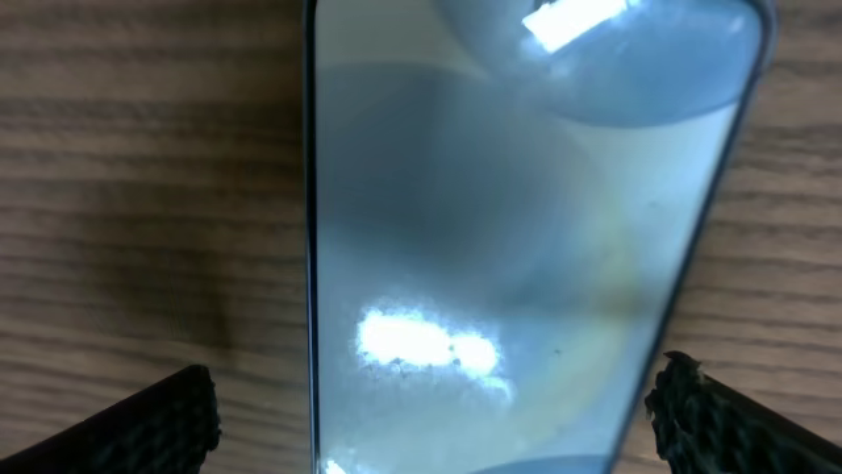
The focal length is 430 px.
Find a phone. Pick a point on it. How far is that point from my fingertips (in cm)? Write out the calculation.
Where the fingertips would meet: at (417, 389), depth ≈ 9.5 cm
Phone: at (521, 120), depth ≈ 8.1 cm
Forward = object depth − fingertip depth = 8.1 − 9.5 = -1.4 cm
Right of the fingertips ≈ 2.0 cm
Down from the fingertips ≈ -5.6 cm
Straight-line distance = √(forward² + right² + down²) = √((-1.4)² + 2.0² + (-5.6)²) = 6.1 cm
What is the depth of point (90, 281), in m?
0.095
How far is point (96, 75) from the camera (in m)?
0.079
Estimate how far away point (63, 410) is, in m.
0.110
